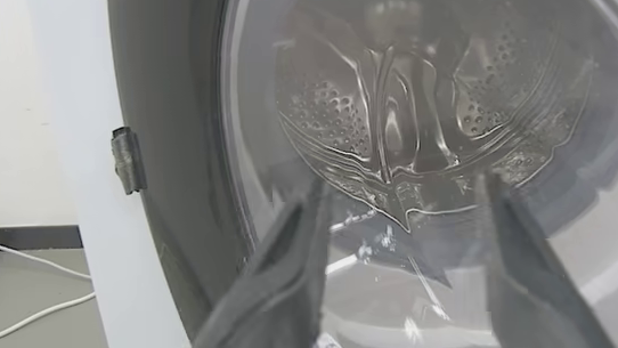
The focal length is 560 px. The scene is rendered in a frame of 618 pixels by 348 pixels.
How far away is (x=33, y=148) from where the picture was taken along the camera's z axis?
44.95 inches

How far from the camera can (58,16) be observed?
41.6 centimetres

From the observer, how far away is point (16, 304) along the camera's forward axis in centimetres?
108.1

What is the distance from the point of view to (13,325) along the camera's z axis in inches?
40.44

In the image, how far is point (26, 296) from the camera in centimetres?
110.3

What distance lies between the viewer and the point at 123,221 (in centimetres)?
48.2

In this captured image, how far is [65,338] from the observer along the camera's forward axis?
0.984 metres

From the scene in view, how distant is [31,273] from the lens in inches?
46.11
